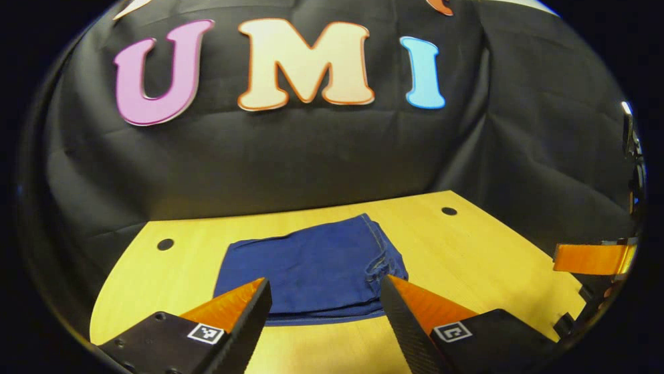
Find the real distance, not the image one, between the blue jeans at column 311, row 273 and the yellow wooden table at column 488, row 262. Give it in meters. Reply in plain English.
The distance of the blue jeans at column 311, row 273 from the yellow wooden table at column 488, row 262 is about 0.415 m.
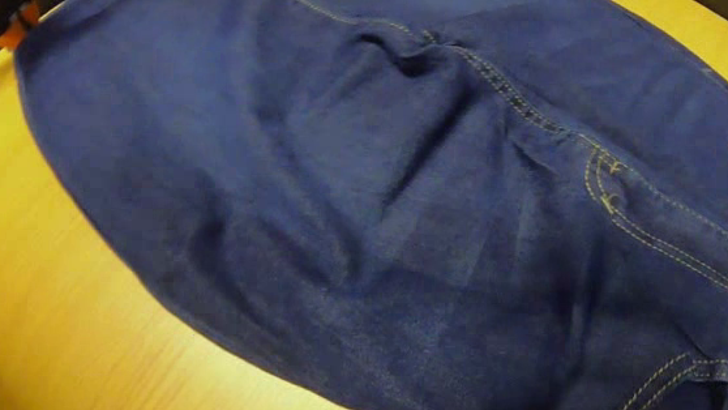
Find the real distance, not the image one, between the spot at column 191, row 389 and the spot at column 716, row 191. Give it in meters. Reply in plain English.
The distance of the spot at column 191, row 389 from the spot at column 716, row 191 is about 0.266 m.
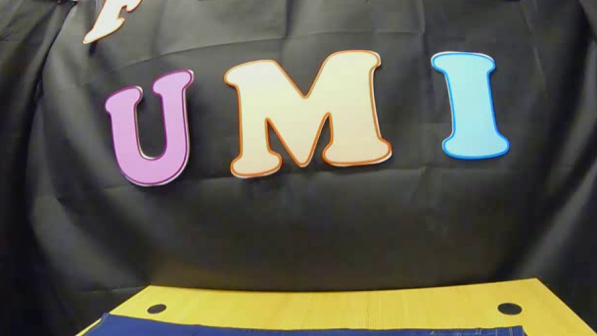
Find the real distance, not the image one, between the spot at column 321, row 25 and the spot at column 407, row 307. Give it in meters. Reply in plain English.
The distance of the spot at column 321, row 25 from the spot at column 407, row 307 is about 0.767 m.
